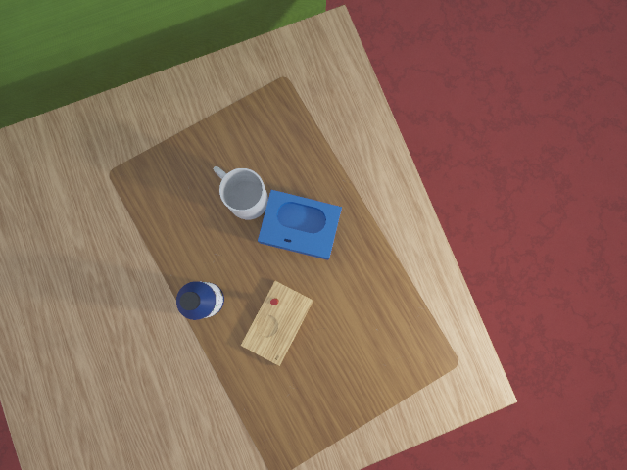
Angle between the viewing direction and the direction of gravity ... 7 degrees
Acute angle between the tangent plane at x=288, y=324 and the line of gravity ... 90 degrees
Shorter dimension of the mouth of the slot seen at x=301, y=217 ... 1.9 inches
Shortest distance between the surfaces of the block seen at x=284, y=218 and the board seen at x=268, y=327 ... 2.4 inches
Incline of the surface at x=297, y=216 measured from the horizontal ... 0 degrees
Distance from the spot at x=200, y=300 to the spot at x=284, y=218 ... 8.7 inches
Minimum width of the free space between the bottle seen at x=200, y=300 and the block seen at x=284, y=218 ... 4.4 inches
